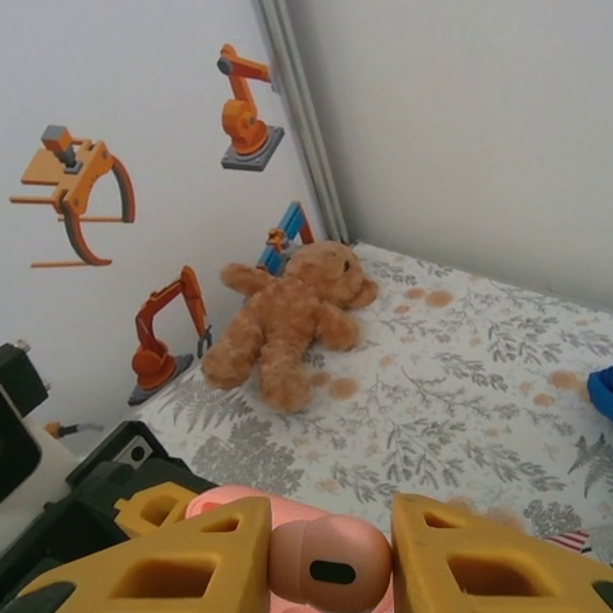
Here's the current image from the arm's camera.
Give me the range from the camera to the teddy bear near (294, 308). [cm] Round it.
About 73 cm.
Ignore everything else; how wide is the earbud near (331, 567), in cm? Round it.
Something like 2 cm.
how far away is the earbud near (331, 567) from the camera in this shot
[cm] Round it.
8 cm or so.
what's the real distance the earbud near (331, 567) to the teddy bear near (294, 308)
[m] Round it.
Roughly 0.66 m in a straight line.
